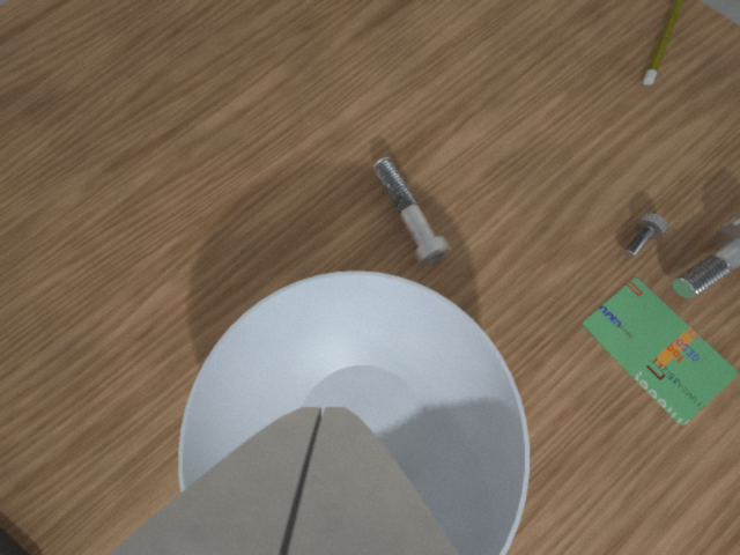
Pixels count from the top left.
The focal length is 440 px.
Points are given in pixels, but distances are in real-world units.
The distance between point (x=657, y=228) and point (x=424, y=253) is 16.2 centimetres.
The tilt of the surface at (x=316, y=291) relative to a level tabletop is 82°.
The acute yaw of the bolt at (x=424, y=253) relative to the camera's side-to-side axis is 64°.
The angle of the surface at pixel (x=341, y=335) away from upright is 49°.
